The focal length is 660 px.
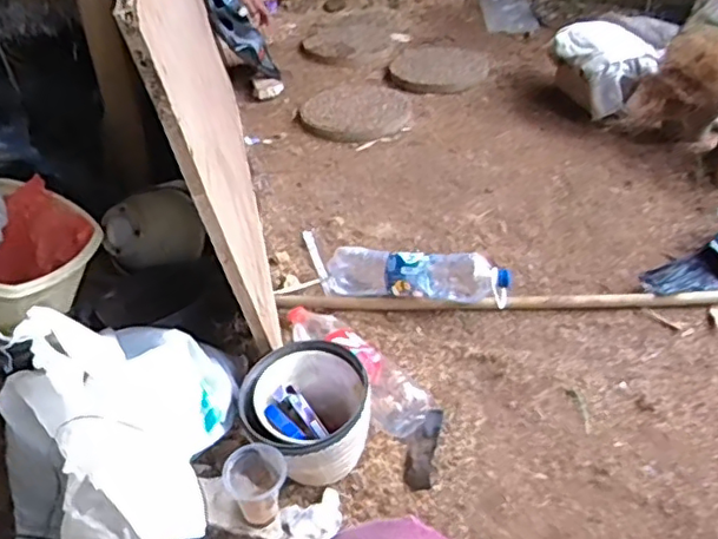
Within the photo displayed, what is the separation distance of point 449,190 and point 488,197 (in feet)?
0.308

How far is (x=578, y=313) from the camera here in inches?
47.63

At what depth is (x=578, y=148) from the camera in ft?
5.252

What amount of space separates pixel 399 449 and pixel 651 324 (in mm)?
530

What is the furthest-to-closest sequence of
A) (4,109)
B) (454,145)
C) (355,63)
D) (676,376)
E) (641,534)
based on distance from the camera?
(355,63), (454,145), (4,109), (676,376), (641,534)

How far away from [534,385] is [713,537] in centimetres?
32.9

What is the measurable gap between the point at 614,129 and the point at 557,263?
0.572m

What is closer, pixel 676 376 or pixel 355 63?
pixel 676 376

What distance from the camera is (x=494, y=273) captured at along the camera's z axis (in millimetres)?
1170

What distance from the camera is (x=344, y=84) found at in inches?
80.70

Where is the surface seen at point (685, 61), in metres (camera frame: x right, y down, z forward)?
(0.750, -0.477, 1.502)

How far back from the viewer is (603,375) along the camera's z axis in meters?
1.094

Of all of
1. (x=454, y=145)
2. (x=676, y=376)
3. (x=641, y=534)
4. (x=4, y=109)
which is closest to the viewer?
(x=641, y=534)

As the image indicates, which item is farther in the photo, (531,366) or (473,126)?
(473,126)

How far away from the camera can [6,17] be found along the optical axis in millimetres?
1245

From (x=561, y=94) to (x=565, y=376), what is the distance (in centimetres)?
104.6

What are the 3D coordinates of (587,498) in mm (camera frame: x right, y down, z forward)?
(317, 316, 918)

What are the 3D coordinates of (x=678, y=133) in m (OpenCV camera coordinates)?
(0.744, -0.316, 1.526)

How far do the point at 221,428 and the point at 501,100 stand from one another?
138.1 centimetres

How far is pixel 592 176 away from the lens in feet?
4.926

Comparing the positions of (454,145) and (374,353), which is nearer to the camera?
(374,353)

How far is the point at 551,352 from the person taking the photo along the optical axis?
1.136 metres

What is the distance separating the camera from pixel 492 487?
0.940 metres
